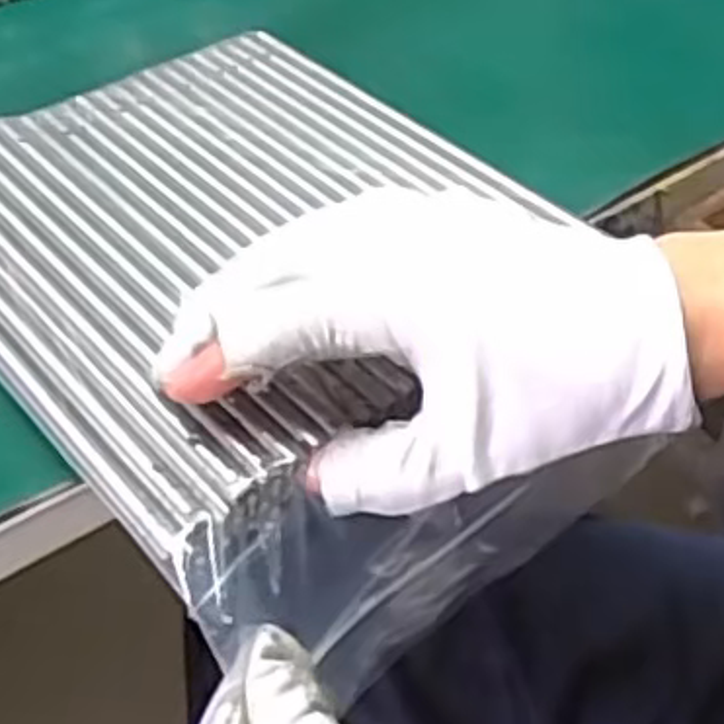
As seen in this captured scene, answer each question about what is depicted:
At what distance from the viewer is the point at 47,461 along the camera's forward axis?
1.115ft

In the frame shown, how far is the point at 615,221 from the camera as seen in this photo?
423 millimetres

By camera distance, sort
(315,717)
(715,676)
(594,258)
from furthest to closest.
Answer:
1. (715,676)
2. (594,258)
3. (315,717)

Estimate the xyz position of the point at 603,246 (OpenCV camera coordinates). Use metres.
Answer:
(0.074, -0.035, 0.339)

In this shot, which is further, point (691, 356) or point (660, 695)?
point (660, 695)

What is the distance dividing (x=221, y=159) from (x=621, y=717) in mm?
259

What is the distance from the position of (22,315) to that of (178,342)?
0.075 metres

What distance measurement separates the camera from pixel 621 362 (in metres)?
0.303

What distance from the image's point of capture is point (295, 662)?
12.04 inches

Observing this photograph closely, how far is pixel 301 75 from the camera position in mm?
470

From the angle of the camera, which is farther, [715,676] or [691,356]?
[715,676]

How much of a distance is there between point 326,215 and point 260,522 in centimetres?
9.7

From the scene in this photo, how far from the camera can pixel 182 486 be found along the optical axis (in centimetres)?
31.5

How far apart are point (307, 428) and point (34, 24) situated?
1.127ft

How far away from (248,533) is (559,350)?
0.318ft

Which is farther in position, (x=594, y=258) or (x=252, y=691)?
(x=594, y=258)

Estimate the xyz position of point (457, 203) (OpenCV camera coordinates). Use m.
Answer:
(0.030, -0.049, 0.345)

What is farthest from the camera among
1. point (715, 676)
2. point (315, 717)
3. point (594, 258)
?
point (715, 676)

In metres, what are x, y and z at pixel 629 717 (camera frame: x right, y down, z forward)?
(0.100, 0.131, 0.434)

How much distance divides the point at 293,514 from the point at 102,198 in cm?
15.2

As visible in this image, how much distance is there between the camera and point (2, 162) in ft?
1.382

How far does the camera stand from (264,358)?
0.981 ft

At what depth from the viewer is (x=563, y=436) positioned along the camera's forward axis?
30.6 centimetres
